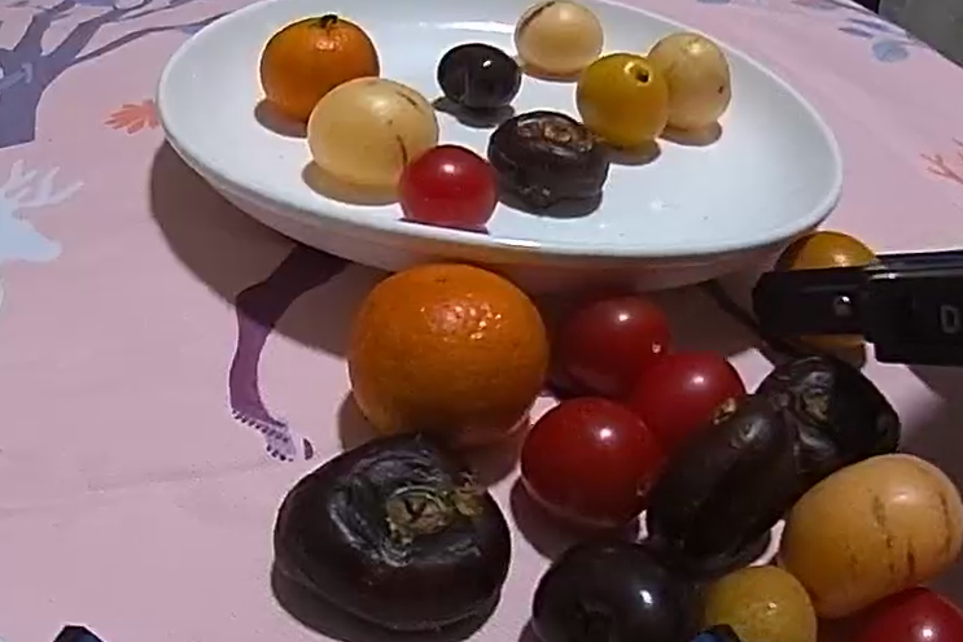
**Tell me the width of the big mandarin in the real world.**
1.8 inches wide.

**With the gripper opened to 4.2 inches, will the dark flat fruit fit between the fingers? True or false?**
true

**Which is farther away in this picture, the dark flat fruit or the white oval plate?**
The white oval plate is the more distant one.

